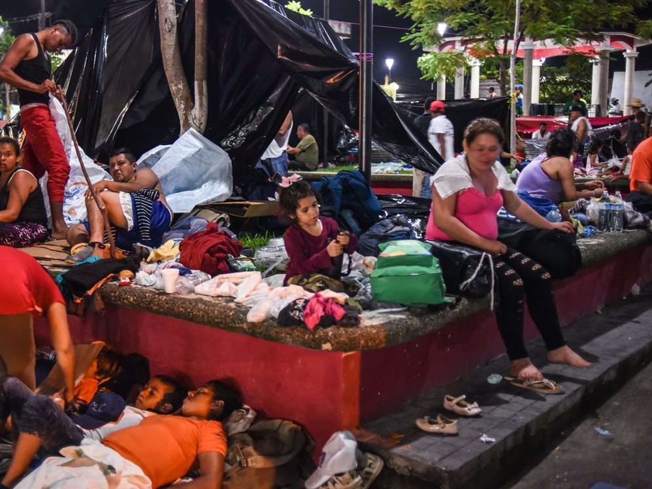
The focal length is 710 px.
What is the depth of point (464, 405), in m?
3.951
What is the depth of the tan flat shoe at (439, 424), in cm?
371.7
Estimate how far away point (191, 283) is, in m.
4.594
